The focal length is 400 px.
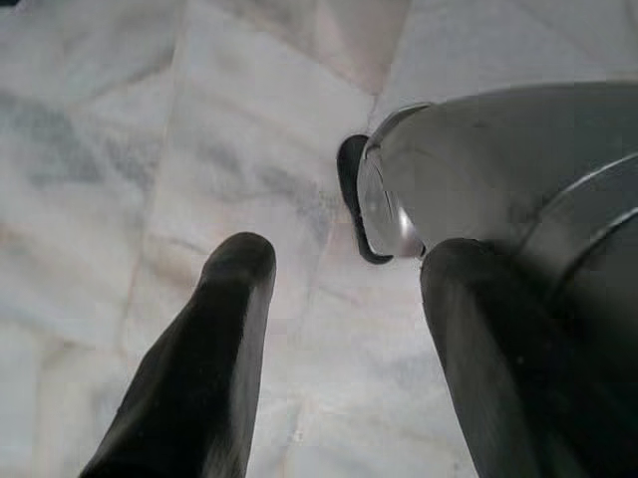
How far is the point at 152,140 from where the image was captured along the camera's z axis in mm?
574

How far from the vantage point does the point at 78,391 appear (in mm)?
651

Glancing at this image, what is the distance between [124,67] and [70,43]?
0.08 m

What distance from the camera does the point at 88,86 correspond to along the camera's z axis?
0.56m

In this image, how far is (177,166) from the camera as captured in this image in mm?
581

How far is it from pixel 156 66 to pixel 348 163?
0.30 m

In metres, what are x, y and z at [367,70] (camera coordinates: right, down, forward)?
(0.076, -0.242, 0.560)

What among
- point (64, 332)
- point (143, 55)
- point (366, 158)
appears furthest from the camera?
point (64, 332)

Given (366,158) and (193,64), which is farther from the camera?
(193,64)

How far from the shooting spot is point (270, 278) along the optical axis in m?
0.10

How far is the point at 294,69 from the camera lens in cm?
55.8

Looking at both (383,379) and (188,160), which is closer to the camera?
(188,160)

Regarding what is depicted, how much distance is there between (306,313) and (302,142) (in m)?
0.26

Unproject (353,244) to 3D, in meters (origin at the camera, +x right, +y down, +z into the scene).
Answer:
(0.060, 0.004, 0.606)

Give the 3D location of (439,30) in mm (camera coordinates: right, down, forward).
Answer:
(176, -297, 553)

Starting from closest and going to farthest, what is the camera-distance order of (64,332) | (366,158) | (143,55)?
(366,158), (143,55), (64,332)

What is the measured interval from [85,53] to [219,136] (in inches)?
8.44

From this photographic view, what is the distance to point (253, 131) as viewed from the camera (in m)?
0.57

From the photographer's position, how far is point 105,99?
56.4cm

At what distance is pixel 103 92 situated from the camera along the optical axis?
1.842 ft

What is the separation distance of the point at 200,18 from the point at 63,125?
249mm

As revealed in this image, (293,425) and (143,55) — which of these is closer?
(143,55)

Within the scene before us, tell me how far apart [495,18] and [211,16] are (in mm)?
397
